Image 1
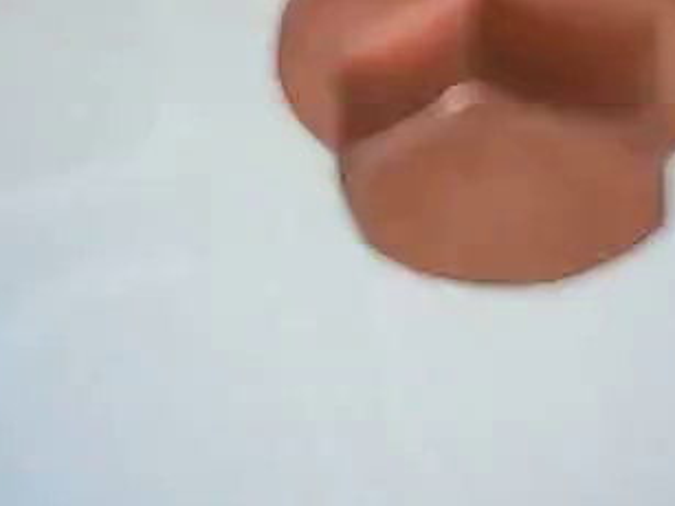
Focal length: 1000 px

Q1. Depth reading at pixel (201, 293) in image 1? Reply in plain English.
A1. The distance between the lens and pixel (201, 293) in image 1 is 268 millimeters.

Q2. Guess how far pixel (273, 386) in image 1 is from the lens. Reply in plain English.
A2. Along the camera's viewing axis, pixel (273, 386) in image 1 is 274 millimeters out.

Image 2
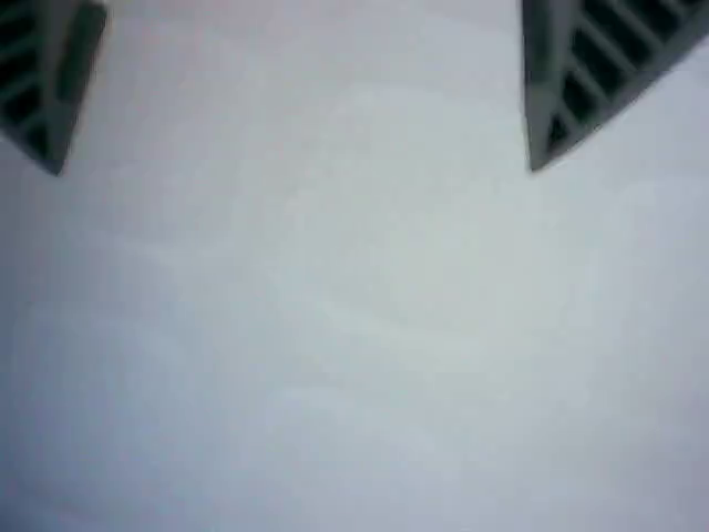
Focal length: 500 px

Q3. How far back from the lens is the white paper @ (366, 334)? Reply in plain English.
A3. The image puts the white paper @ (366, 334) at a depth of 236 millimeters.

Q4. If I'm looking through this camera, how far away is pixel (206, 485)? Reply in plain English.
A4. In camera coordinates, pixel (206, 485) has a depth of 224 millimeters.

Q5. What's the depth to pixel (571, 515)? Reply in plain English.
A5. Measured from the camera, pixel (571, 515) is 259 millimeters away.

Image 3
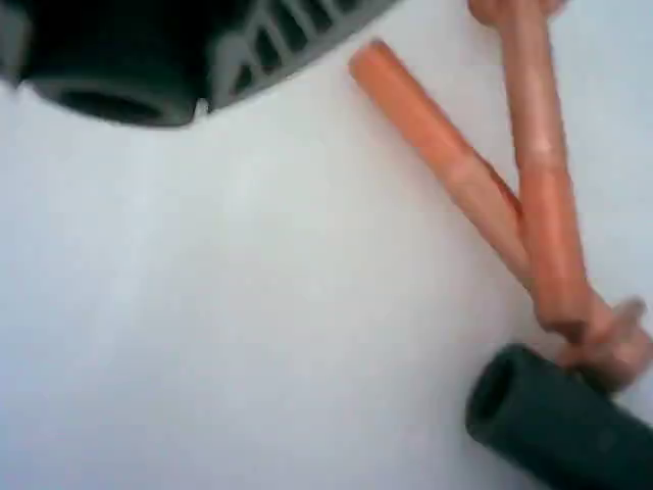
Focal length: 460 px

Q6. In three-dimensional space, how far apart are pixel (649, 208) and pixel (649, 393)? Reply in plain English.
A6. Taking depth into account, pixel (649, 208) and pixel (649, 393) are 79 millimeters apart.

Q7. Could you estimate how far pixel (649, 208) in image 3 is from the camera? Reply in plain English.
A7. The estimated depth of pixel (649, 208) in image 3 from the camera is 181 millimeters.

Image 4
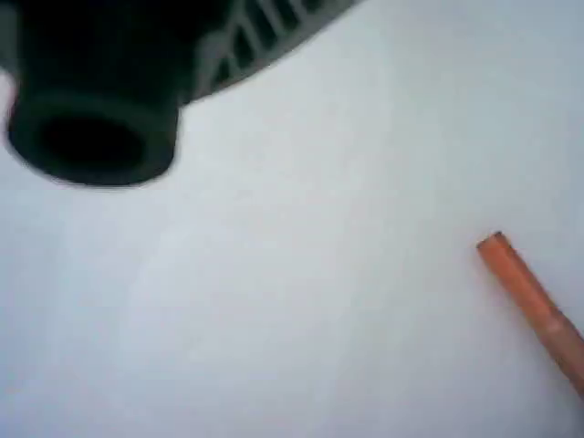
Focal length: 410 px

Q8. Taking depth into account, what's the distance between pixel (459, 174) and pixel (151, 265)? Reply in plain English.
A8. A straight line from pixel (459, 174) to pixel (151, 265) would be 196 millimeters long.

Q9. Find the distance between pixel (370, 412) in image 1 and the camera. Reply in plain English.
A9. From the lens, pixel (370, 412) in image 1 is about 285 millimeters away.

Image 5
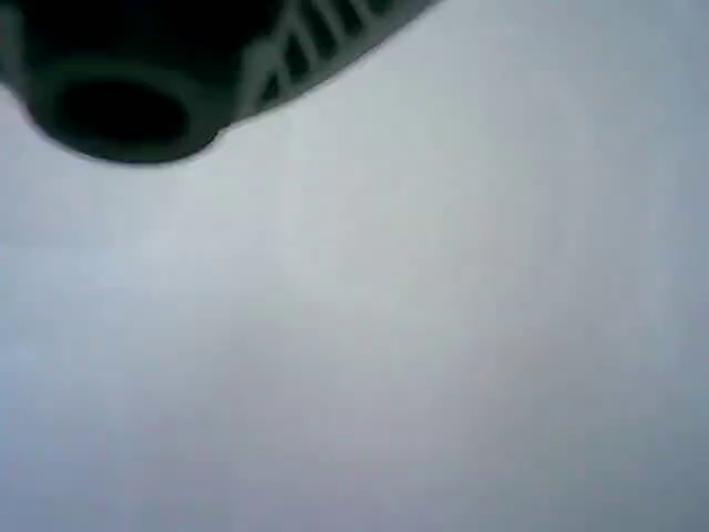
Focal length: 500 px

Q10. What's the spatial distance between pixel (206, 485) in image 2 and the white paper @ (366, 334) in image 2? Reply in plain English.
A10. A string stretched from pixel (206, 485) in image 2 to the white paper @ (366, 334) in image 2 would measure 97 millimeters.

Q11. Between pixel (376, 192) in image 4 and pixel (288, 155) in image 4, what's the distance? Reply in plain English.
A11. Going straight from pixel (376, 192) in image 4 to pixel (288, 155) in image 4 covers 57 millimeters.

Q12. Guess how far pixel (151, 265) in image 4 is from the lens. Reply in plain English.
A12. The range from the camera to pixel (151, 265) in image 4 is 261 millimeters.

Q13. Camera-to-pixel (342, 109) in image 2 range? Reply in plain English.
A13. Pixel (342, 109) in image 2 lies at roughly 232 millimeters from the camera.

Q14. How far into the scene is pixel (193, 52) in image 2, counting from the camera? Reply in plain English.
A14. Along the camera's viewing axis, pixel (193, 52) in image 2 is 219 millimeters out.

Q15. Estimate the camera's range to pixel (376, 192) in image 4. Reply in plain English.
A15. The scene depth at pixel (376, 192) in image 4 is 250 millimeters.

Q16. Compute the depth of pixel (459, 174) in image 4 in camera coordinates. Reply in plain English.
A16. In camera coordinates, pixel (459, 174) in image 4 has a depth of 247 millimeters.

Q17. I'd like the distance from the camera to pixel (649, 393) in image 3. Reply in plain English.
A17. The estimated depth of pixel (649, 393) in image 3 from the camera is 195 millimeters.

